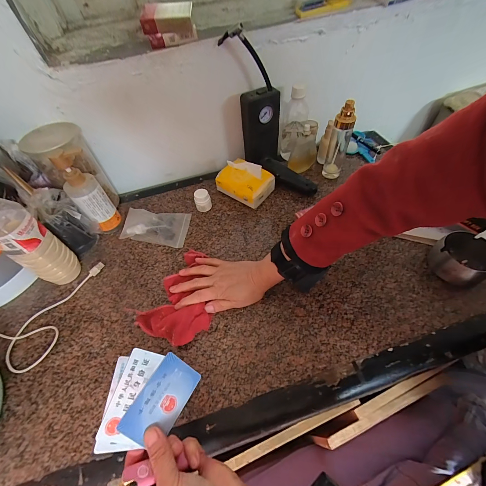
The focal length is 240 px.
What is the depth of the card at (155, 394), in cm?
27.7
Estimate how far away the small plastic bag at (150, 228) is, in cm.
55.0
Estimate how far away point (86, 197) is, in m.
0.472
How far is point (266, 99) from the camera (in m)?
0.457
